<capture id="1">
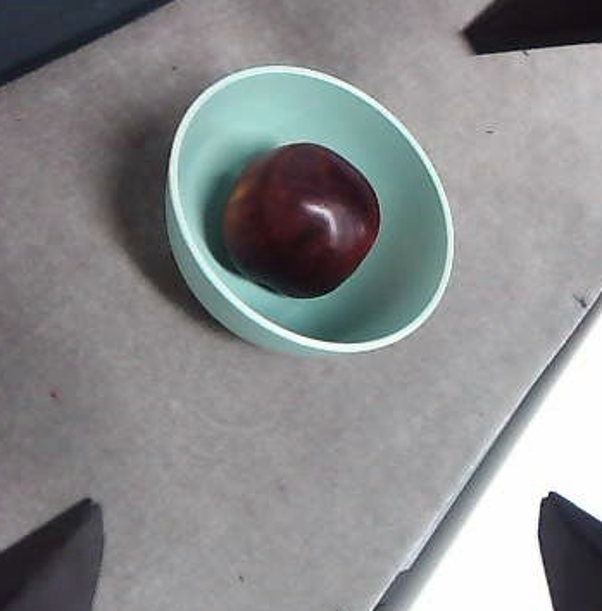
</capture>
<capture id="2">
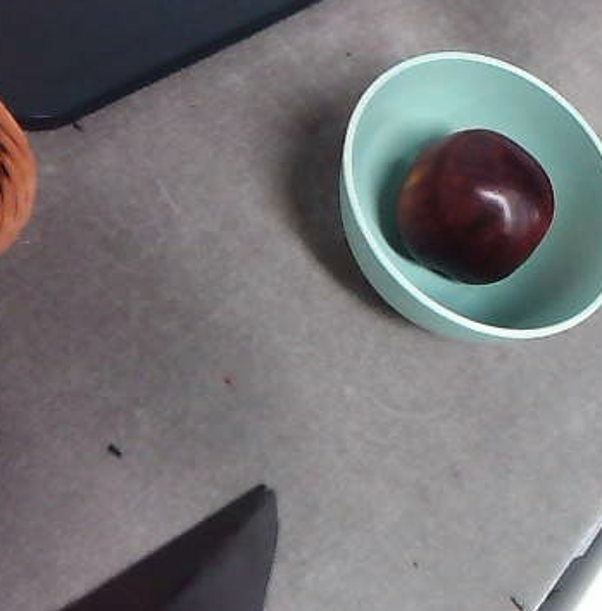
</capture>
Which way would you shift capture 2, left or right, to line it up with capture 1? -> left
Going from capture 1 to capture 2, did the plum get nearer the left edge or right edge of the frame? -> right edge
